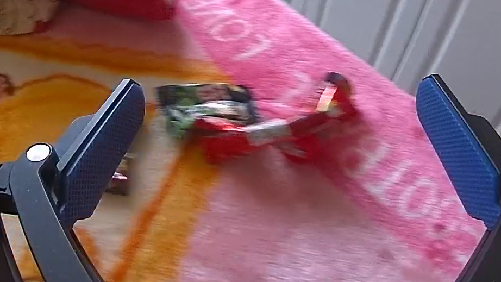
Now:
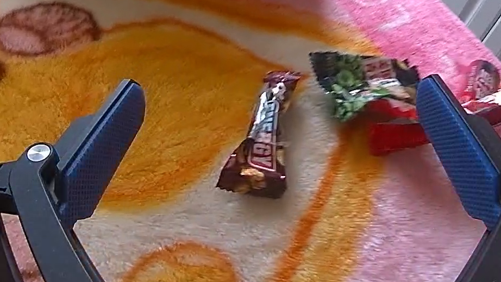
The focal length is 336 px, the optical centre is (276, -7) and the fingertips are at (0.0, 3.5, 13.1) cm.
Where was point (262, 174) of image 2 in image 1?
[119, 177]
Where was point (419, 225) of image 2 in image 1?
[250, 220]
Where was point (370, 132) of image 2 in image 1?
[204, 145]
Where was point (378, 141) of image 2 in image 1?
[211, 152]
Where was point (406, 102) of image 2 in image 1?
[228, 119]
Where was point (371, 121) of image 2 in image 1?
[202, 136]
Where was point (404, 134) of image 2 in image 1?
[234, 145]
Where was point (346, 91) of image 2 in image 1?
[181, 114]
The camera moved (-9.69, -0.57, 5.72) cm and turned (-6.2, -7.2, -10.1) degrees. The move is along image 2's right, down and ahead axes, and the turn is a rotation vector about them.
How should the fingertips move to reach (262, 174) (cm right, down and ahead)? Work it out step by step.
Match in image 1: (119, 177)
Lens distortion: too large to triangulate
Depth ≈ 14.3 cm
Right of the camera ≈ -0.6 cm
Down from the camera ≈ 8.7 cm
Offset = (right, down, depth) − fingertips = (-0.6, 8.7, 14.3) − (0.0, 3.5, 13.1) = (-0.6, 5.2, 1.2) cm
Would the fingertips close on that exact spot? no
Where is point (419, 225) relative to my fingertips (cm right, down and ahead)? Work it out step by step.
Match in image 1: (250, 220)
Lens distortion: too large to triangulate
Depth ≈ 14.2 cm
Right of the camera ≈ 8.0 cm
Down from the camera ≈ 13.1 cm
Offset = (right, down, depth) − fingertips = (8.0, 13.1, 14.2) − (0.0, 3.5, 13.1) = (8.0, 9.6, 1.1) cm
Would the fingertips close on that exact spot? no
